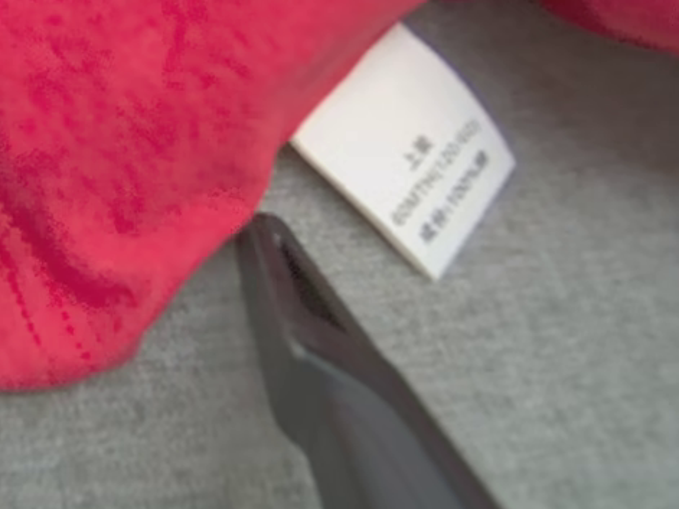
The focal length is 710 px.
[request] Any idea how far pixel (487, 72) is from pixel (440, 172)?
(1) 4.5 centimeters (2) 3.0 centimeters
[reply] 2
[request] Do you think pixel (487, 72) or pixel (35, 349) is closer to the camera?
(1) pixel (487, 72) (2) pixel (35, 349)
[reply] 2
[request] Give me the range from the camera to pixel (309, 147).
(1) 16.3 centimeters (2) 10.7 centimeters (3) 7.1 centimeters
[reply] 2
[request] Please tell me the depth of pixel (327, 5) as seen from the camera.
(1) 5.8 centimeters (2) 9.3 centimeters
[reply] 2
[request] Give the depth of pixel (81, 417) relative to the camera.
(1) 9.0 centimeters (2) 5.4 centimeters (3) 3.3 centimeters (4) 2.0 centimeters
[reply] 1
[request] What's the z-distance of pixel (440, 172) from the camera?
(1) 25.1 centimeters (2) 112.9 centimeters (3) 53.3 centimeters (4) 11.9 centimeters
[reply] 4
